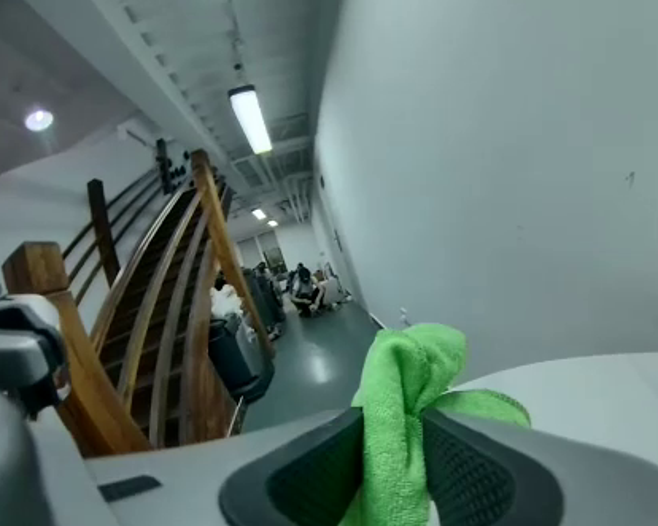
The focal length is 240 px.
Q: Is the spot at pixel (379, 240) nearer the camera than the cloth seen at (404, 361) is? True or false?
A: False.
Q: Between the spot at pixel (531, 250) and the spot at pixel (255, 323), which is at greater depth? Tell me briefly.
A: It's the spot at pixel (255, 323).
Q: What distance separates the spot at pixel (469, 107) from the camera? No need to be exact. Tell me briefly.
A: Close to 46 cm.
Q: I'd like the distance from the camera to the spot at pixel (371, 212). No need to be exact. Tell me briefly.
A: It's roughly 155 cm from the lens.
Q: Distance of the spot at pixel (531, 250) relative to the cloth seen at (404, 361)? No need to be exact. Tell me briefly.
A: About 49 cm.
Q: Would the spot at pixel (463, 455) be farther from the viewpoint than the spot at pixel (320, 291)? True or false?
A: False.
Q: Kindly provide the distance between the spot at pixel (463, 455) and the spot at pixel (469, 107). No need to be exact. Tell me briefly.
A: approx 66 cm
